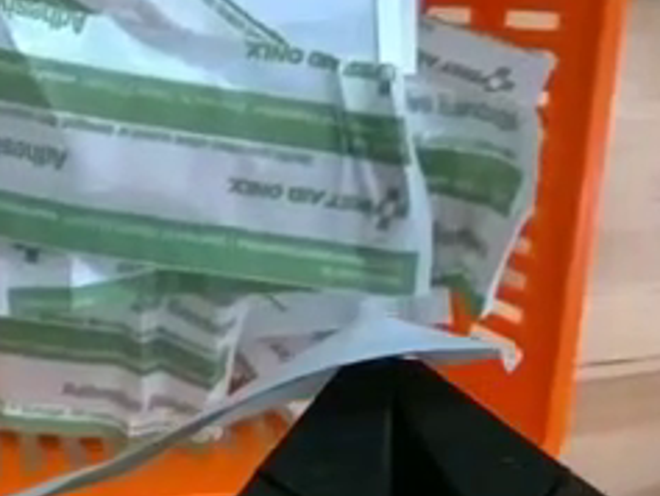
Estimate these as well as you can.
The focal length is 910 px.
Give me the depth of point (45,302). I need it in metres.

0.136

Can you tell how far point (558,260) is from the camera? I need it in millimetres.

165

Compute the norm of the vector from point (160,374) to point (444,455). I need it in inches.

3.1

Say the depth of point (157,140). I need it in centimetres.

12.8

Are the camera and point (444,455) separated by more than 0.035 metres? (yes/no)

yes

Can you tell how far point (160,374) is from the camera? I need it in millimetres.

148

